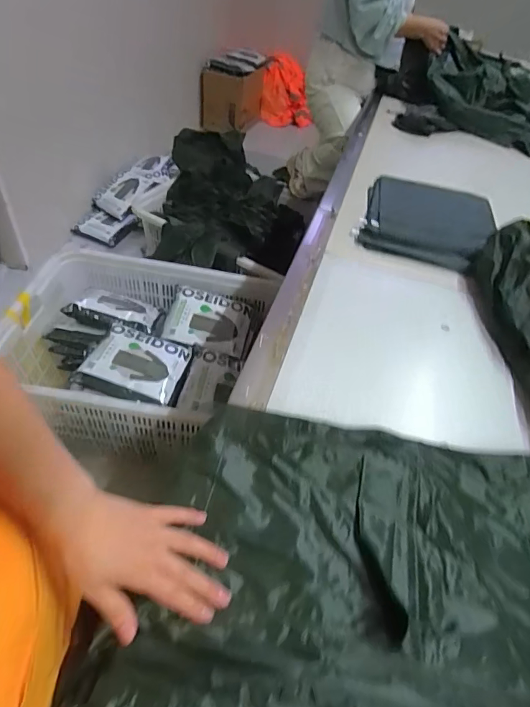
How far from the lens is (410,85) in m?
1.494

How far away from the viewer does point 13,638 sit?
12.19 inches

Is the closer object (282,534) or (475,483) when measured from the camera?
(282,534)

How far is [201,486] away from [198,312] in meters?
0.940

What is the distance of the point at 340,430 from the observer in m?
0.521

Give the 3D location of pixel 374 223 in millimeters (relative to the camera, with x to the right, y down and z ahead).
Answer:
(230, -275, 895)

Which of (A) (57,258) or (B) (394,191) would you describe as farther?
(A) (57,258)

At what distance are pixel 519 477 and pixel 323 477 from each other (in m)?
0.237

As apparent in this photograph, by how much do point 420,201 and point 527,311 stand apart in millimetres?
394

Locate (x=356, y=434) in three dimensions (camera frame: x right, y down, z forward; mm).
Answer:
(112, 99, 519)

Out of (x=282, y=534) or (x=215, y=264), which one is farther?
(x=215, y=264)

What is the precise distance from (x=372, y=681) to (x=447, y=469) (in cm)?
24.3

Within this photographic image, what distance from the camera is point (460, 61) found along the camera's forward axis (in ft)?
4.872

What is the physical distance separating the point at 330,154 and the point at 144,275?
33.99 inches

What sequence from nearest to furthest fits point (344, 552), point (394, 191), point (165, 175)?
point (344, 552) < point (394, 191) < point (165, 175)

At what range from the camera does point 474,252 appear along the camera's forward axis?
33.53 inches

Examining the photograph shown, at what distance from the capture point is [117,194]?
6.942 ft

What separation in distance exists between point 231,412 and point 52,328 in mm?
1003

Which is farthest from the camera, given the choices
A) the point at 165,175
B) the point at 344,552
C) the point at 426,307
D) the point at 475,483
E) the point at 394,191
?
the point at 165,175

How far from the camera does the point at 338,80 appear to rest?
1.596 meters

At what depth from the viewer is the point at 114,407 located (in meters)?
1.021

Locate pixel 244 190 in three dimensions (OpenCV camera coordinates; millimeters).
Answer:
(-87, -702, 1830)

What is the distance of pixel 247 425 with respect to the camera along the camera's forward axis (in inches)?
20.63
